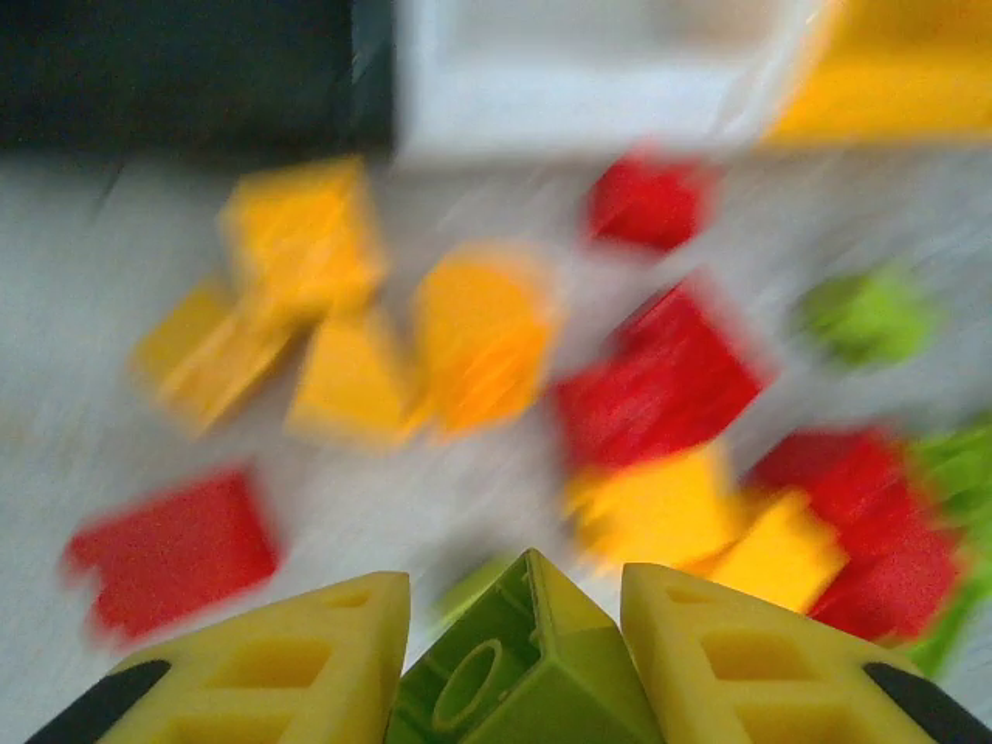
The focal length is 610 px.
Which fits the blank to make this false, farther from or closer to: 'the yellow lego at (202, 363) is ___ the camera than the green brick at (555, 681)'?
Answer:
closer to
Putting the green brick at (555, 681) and the yellow lego at (202, 363) in a lunchbox without changing their sideways order in the image, on which side does the green brick at (555, 681) end up: left or right?
Answer:
right
If a robot cleared objects in order of distance from the camera, farthest first, would the green brick at (555, 681) be cleared before the yellow brick at (360, 391)?
Answer:
no
To line the yellow lego at (202, 363) up horizontally with the green brick at (555, 681) in the image, which way should it slide, right or left?
Answer:
right
Suppose the picture is drawn on a screen starting at its bottom row. Which shows up first, the green brick at (555, 681) or the yellow lego at (202, 363)?
Answer:
the green brick
